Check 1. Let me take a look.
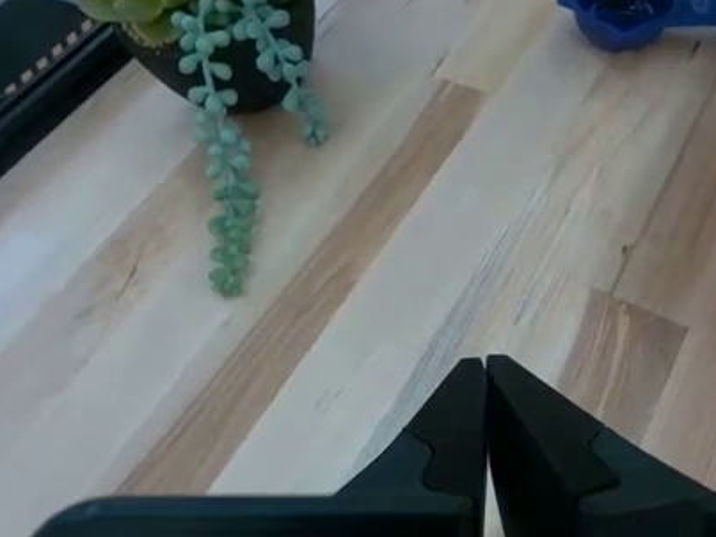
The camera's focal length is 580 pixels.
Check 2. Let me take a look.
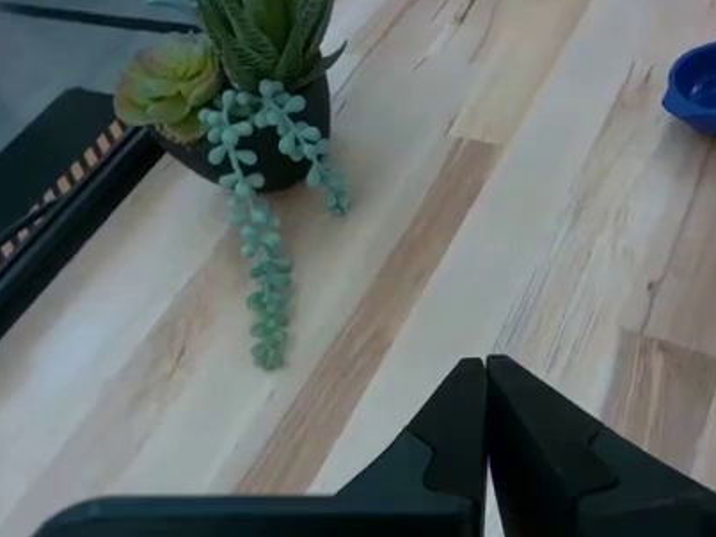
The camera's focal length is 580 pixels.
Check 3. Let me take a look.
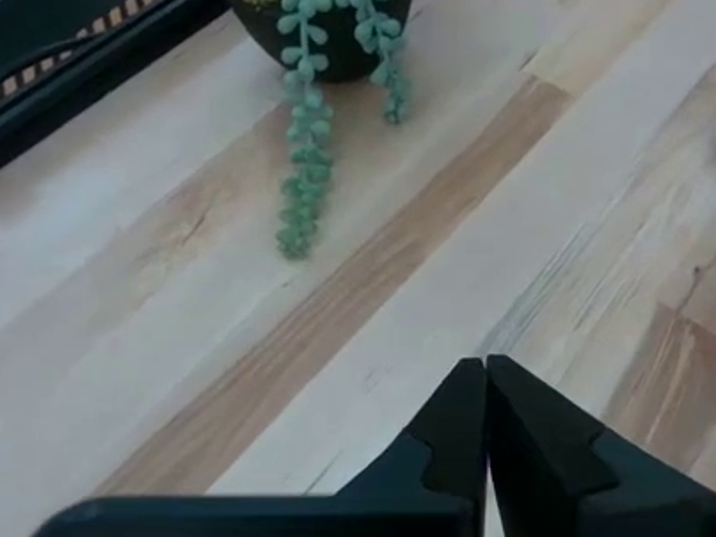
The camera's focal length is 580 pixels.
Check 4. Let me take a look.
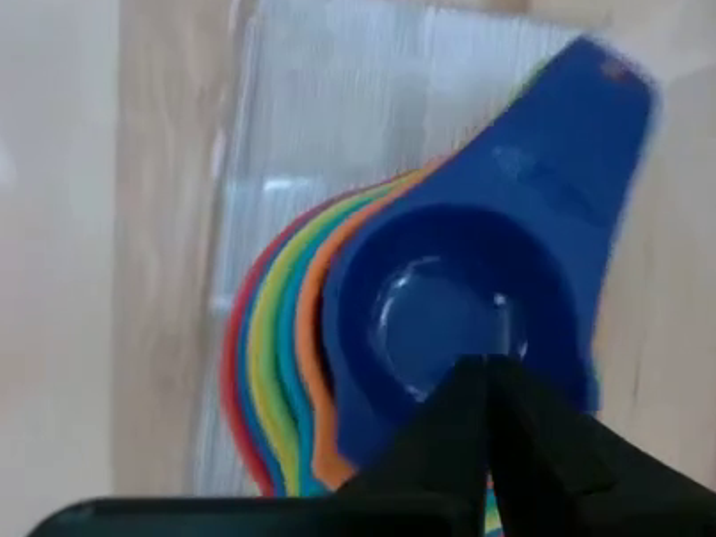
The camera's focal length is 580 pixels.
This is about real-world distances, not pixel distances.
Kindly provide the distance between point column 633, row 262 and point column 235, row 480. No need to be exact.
~155 millimetres

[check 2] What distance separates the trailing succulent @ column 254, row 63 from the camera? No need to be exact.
Looks like 284 millimetres.

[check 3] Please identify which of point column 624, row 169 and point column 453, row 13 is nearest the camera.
It looks like point column 624, row 169 is nearer.

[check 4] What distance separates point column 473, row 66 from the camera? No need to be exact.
Roughly 188 millimetres from the viewpoint.

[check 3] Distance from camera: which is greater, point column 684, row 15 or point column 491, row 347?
Point column 684, row 15 lies farther out.

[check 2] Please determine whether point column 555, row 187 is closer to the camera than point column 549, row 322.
no

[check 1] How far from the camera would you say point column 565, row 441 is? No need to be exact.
68 millimetres from the camera.

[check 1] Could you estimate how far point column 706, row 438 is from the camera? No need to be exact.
189 millimetres from the camera.

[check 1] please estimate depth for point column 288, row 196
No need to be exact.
Close to 296 millimetres.

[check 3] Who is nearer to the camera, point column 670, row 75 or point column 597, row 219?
Point column 597, row 219 is closer.

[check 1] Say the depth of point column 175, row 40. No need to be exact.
Approximately 281 millimetres.

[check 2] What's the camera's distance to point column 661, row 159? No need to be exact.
268 millimetres, roughly.

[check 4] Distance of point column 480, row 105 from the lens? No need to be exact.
About 188 millimetres from the camera.

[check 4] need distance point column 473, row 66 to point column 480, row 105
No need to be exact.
approx 13 millimetres

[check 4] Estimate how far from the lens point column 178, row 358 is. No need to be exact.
Depth: 201 millimetres.

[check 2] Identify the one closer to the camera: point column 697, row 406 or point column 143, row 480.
I'd say point column 697, row 406.

